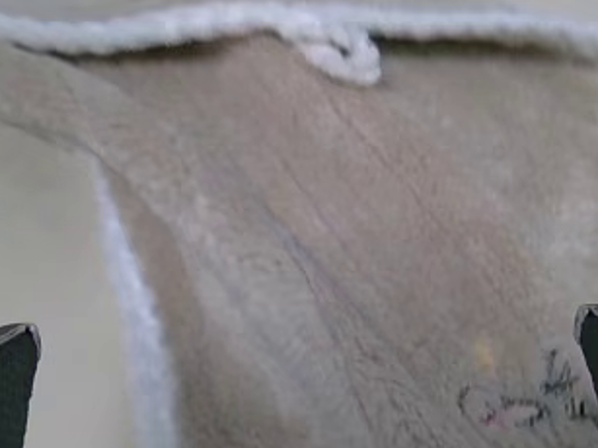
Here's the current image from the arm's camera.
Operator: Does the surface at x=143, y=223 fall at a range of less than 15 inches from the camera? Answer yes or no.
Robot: Yes.
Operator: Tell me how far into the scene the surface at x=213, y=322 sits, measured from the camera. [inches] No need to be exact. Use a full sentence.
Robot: Looking through the camera, the surface at x=213, y=322 is about 6 inches away.
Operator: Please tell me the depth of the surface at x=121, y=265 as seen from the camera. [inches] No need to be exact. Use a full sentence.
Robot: Looking through the camera, the surface at x=121, y=265 is about 7 inches away.
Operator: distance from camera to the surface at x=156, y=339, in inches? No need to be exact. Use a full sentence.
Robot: The distance from the camera to the surface at x=156, y=339 comes out to 6 inches.
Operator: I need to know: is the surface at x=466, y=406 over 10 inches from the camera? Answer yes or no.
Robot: No.
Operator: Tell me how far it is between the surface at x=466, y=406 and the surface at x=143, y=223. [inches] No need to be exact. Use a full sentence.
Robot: Measured point to point, the surface at x=466, y=406 and the surface at x=143, y=223 are 3 inches apart.
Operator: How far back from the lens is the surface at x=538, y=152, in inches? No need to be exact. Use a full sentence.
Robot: From the viewpoint of this photo, the surface at x=538, y=152 is 8 inches away.
